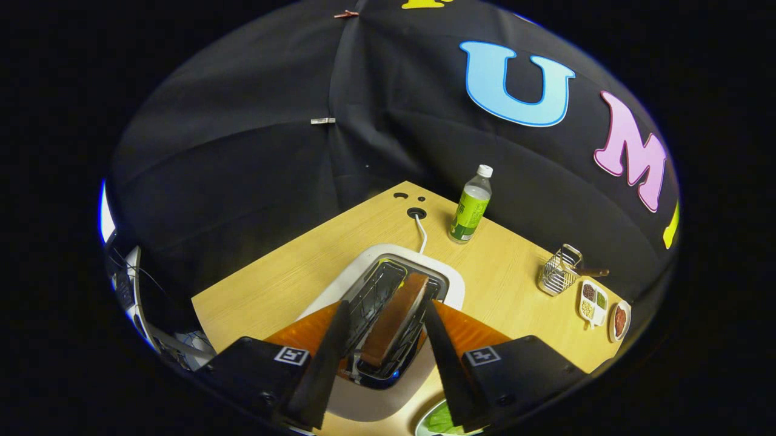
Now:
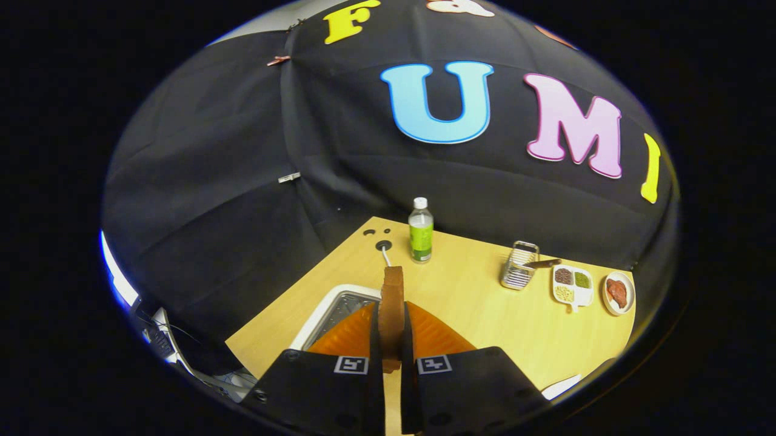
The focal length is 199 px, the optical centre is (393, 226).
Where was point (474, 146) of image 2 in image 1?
[544, 135]
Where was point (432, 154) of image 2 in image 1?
[497, 130]
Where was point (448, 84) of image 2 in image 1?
[531, 71]
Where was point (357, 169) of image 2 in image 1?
[405, 127]
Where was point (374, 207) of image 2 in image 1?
[409, 171]
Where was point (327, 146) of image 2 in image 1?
[377, 97]
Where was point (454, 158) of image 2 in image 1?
[519, 140]
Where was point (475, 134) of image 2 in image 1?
[550, 123]
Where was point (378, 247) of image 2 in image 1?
[410, 214]
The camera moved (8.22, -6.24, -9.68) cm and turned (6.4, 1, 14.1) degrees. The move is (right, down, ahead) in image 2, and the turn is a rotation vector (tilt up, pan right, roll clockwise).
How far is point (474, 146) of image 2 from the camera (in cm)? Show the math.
In image 1: (544, 135)
Lens distortion: too large to triangulate
Depth by eye ~ 48.7 cm
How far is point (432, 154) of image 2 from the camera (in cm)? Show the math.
In image 1: (497, 130)
Lens distortion: too large to triangulate
Depth by eye ~ 56.6 cm
